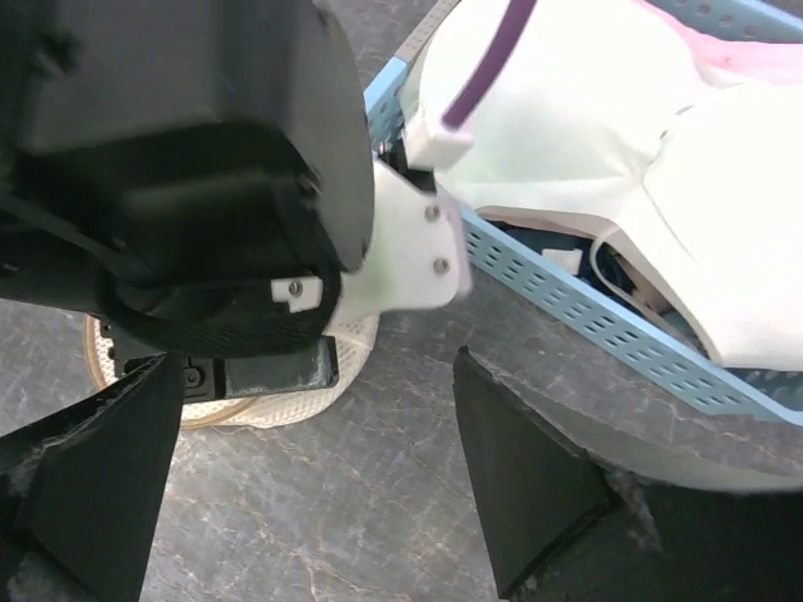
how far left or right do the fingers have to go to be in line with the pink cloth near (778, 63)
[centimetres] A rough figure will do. right by 26
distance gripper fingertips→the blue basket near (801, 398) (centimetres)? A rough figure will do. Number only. 27
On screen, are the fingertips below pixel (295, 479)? no
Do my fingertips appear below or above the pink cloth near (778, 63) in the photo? below
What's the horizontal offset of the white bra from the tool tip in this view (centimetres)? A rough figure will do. right by 20
